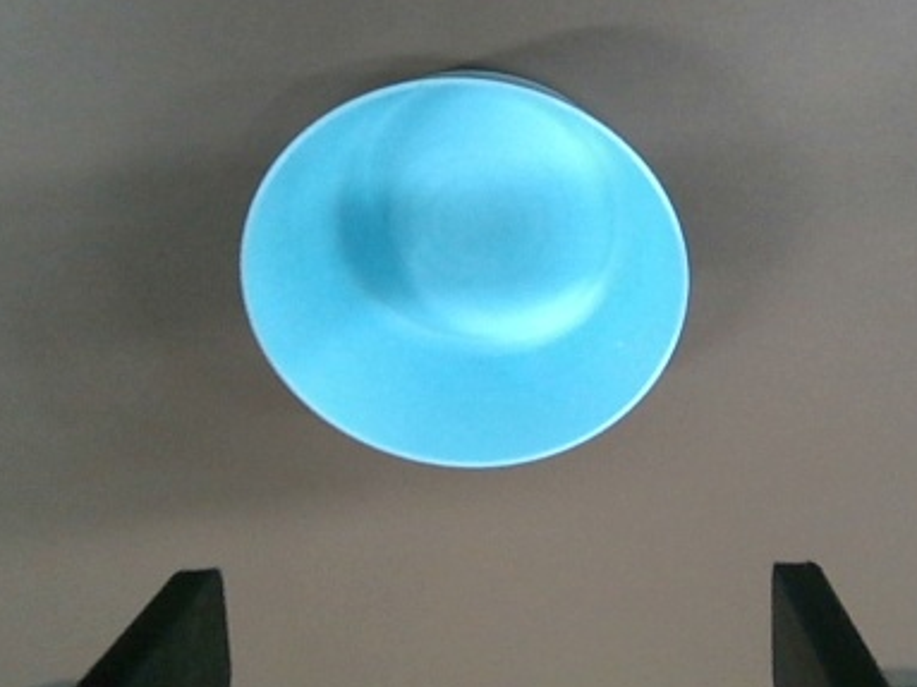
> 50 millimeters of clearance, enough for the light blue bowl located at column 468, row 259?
No
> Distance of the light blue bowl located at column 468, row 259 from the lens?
Around 297 millimeters
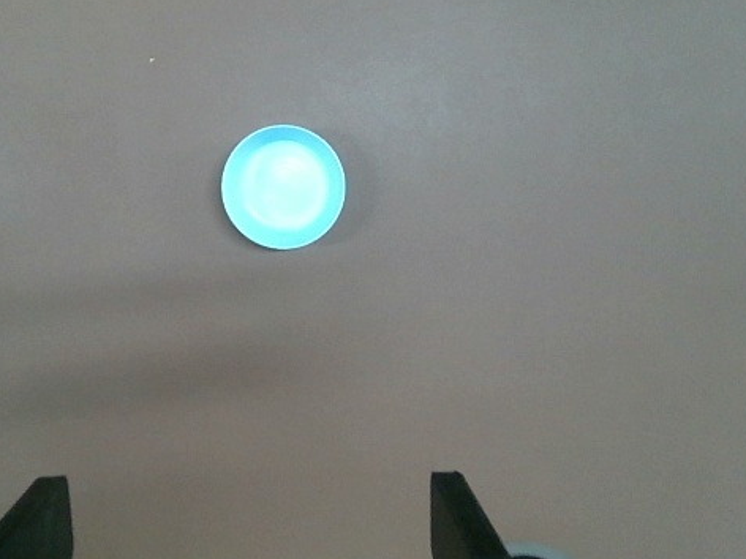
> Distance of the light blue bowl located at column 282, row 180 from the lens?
Around 621 millimeters
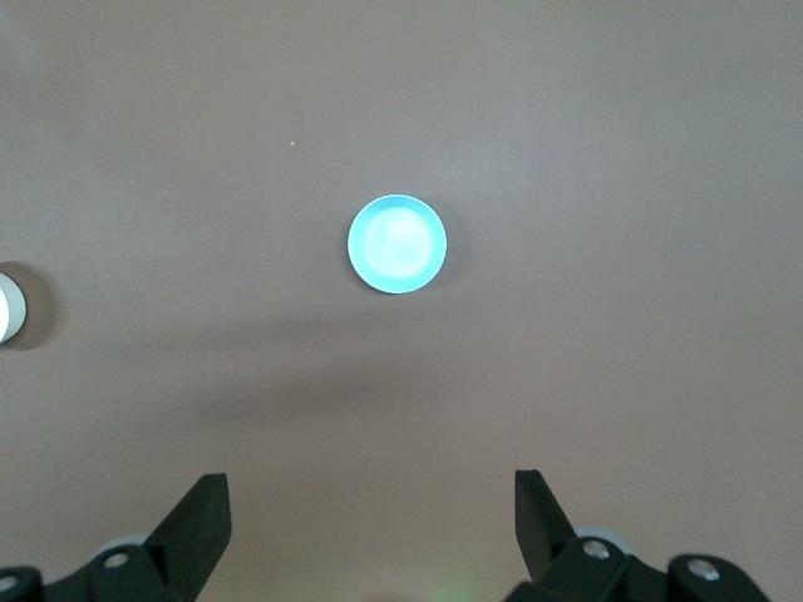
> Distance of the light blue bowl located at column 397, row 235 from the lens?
Around 620 millimeters
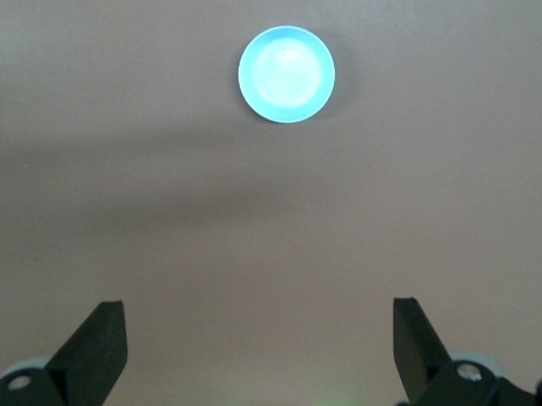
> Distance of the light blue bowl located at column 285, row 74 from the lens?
Around 595 millimeters
